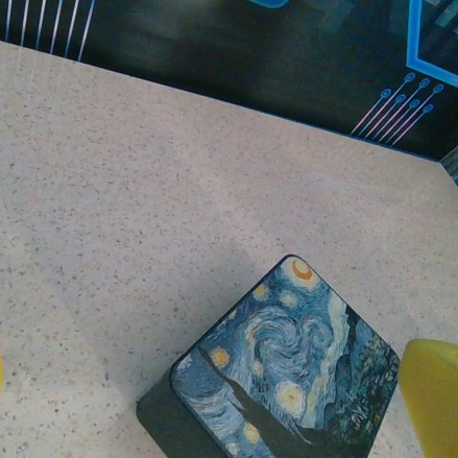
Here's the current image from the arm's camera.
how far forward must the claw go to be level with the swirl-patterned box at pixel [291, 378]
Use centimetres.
about 12.8 cm
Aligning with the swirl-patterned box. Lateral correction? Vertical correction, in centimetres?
right 6.4 cm / down 15.5 cm
